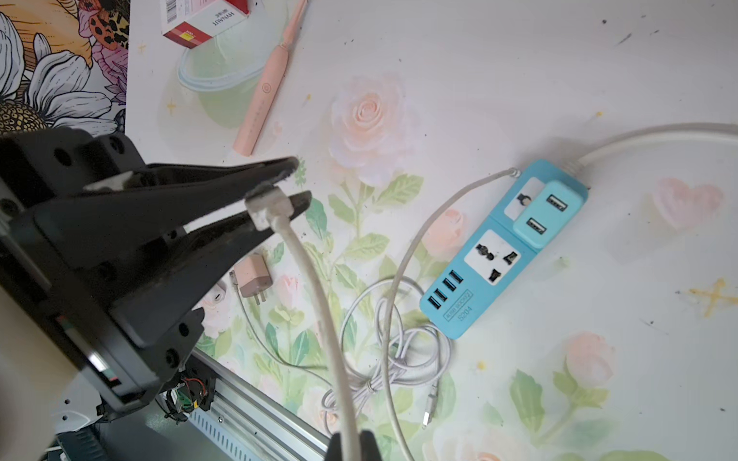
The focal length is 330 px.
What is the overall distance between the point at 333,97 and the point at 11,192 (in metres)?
0.338

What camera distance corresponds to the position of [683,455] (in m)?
0.255

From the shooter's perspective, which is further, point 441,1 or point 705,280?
point 441,1

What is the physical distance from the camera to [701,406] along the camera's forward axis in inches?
9.89

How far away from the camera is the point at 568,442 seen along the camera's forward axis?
0.948 ft

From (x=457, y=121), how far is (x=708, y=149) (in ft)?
0.604

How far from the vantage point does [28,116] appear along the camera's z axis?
0.550 m

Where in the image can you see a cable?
(322,309)

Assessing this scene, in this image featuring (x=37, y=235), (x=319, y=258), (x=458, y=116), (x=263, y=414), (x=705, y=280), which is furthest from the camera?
(x=263, y=414)

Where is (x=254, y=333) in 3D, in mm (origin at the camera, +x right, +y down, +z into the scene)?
(-172, 145, 466)

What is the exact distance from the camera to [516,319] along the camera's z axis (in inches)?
12.19

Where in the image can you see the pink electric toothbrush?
(272,83)

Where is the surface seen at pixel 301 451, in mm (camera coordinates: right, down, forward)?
(-96, 289, 427)

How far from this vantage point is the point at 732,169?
0.249 meters

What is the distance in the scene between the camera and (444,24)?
0.343 m

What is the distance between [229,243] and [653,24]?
1.113ft

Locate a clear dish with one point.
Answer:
(217,88)

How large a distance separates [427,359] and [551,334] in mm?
123

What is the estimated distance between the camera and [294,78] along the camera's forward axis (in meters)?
0.433

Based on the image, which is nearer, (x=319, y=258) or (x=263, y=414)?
(x=319, y=258)
